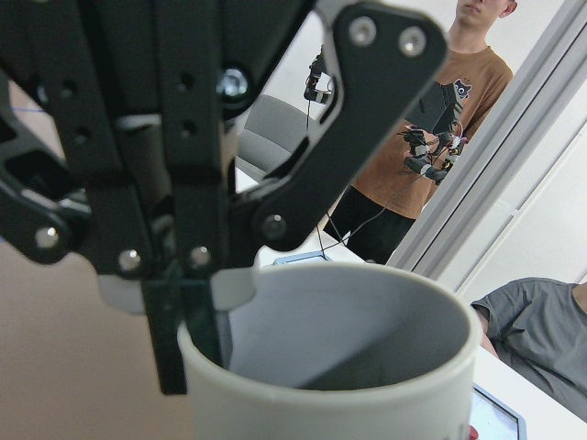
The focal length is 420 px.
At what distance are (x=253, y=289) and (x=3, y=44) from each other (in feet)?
0.28

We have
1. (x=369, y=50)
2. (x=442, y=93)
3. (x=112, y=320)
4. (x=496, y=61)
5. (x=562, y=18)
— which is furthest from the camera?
(x=496, y=61)

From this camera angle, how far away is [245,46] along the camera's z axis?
0.10m

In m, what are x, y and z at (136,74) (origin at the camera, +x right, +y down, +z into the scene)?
(-0.035, -0.032, 0.095)

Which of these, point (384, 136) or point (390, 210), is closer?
point (384, 136)

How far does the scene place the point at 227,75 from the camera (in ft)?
0.31

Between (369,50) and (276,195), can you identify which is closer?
(369,50)

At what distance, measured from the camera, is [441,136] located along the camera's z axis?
1.14 metres

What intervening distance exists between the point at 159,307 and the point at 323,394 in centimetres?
5.5

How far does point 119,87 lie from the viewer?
0.10m

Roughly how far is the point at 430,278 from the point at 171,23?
19.16 inches

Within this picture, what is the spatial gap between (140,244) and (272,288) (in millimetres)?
63

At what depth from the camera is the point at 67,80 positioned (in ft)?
0.29

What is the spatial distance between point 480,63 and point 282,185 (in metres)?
1.63

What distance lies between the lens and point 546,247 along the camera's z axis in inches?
84.80

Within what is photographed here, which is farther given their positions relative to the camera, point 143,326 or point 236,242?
point 143,326

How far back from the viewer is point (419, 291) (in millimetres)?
148

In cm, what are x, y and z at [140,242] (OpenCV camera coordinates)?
(-4.0, 0.6, 11.0)

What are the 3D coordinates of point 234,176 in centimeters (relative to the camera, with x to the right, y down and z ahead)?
(-1.7, -1.2, 12.1)

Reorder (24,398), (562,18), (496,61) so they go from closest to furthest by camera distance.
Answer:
(24,398) → (562,18) → (496,61)

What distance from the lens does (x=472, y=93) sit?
1.51 metres

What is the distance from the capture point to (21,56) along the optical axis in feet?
0.30

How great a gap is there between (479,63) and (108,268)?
1659 millimetres
